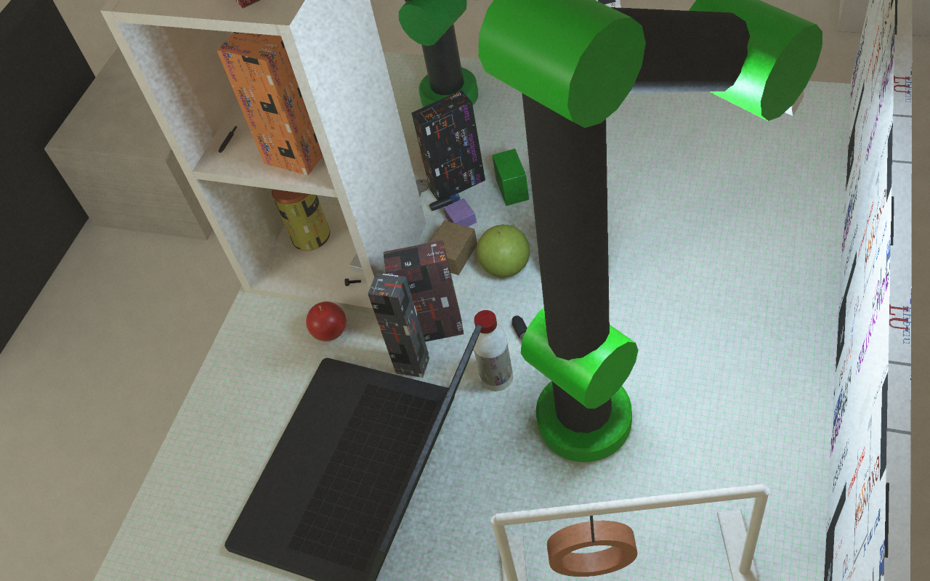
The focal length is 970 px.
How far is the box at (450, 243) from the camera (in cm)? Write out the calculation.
Physical size ≈ 6.4 cm
Endpoints: (435, 234), (469, 255)
Size in pixels = sqrt((469 - 435)^2 + (255 - 234)^2) = 40 px
Distance = focal length * physical size / size in pixels = 970 * 6.4 / 40 = 155.2 cm
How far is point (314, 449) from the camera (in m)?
1.368
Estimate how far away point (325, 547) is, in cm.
127.4
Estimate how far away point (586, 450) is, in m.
1.286
